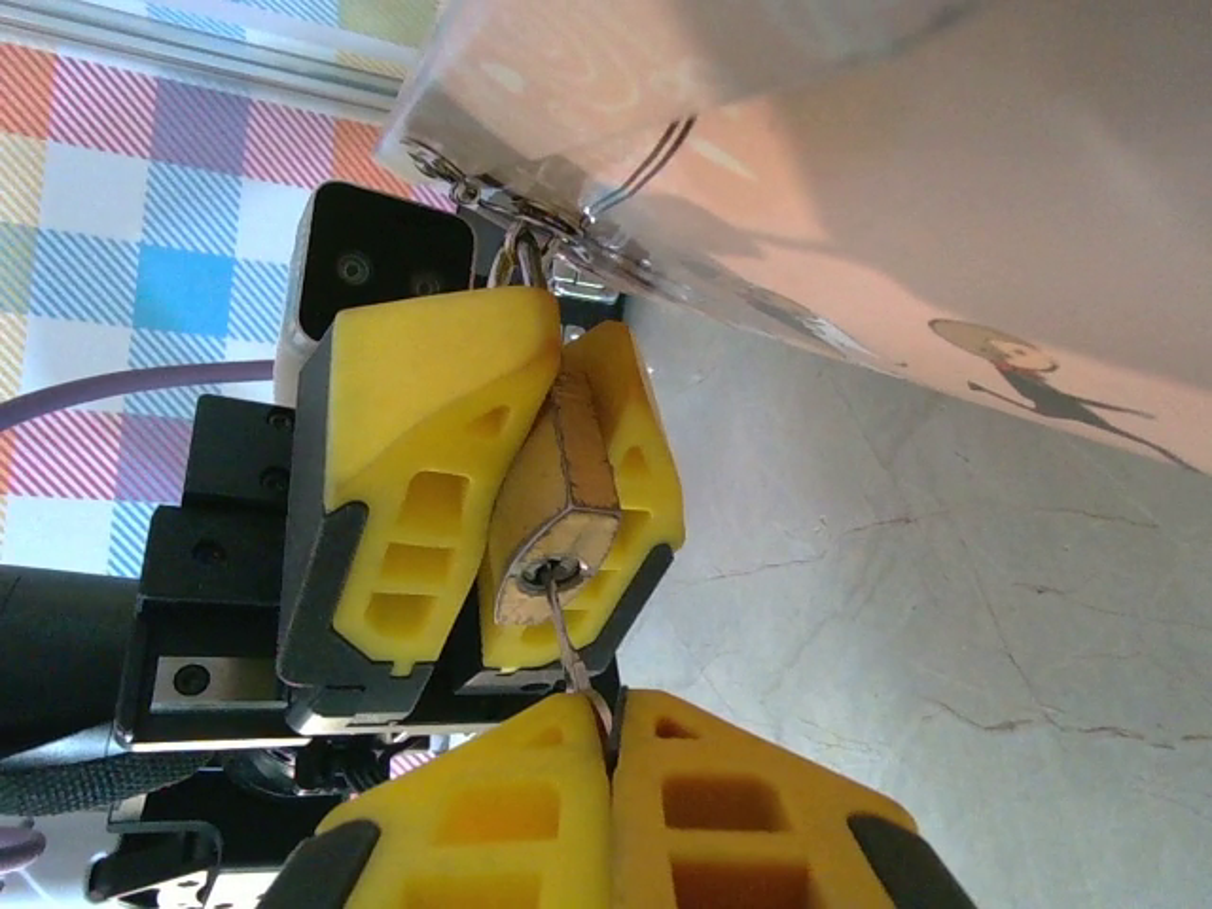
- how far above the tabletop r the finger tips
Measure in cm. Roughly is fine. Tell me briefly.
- The tips are 11 cm up.
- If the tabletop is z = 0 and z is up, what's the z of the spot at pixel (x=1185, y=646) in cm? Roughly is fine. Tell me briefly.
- It's 0 cm up.
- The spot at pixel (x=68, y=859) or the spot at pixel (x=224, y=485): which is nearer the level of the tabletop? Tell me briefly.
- The spot at pixel (x=224, y=485) is lower.
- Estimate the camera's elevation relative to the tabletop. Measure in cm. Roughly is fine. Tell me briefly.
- It's 14 cm up.
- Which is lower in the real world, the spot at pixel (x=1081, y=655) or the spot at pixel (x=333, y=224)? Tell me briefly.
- The spot at pixel (x=1081, y=655) is lower.
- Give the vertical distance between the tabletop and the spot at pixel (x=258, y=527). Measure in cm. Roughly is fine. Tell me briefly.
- Its height is 16 cm.
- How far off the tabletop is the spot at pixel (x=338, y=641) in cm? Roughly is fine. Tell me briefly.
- It's 14 cm up.
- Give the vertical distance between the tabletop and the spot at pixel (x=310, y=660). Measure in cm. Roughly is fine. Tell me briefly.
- Its height is 14 cm.
